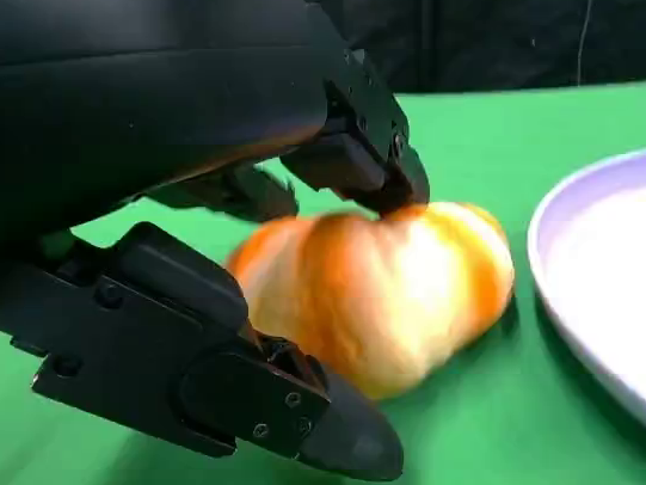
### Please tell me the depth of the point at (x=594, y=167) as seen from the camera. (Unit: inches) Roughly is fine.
It's about 8 inches away.

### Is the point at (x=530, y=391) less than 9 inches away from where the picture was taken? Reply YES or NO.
YES

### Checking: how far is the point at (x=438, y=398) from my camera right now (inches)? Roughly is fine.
Its depth is about 5 inches.

